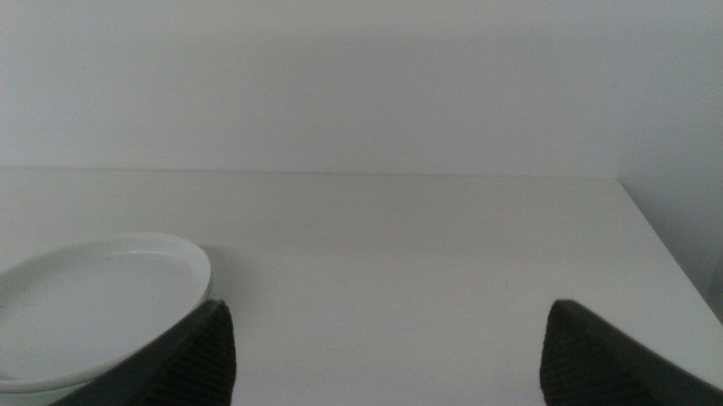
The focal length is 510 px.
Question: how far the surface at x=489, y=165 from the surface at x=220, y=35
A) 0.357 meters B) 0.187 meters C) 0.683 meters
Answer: A

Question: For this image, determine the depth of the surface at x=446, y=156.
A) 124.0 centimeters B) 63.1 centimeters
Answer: B

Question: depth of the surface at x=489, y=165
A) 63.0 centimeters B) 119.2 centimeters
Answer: A

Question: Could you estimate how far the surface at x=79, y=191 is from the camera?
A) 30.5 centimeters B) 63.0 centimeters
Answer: B

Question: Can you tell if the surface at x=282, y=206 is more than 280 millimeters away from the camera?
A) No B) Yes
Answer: B

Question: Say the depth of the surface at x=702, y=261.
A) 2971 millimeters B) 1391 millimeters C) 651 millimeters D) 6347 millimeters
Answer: C

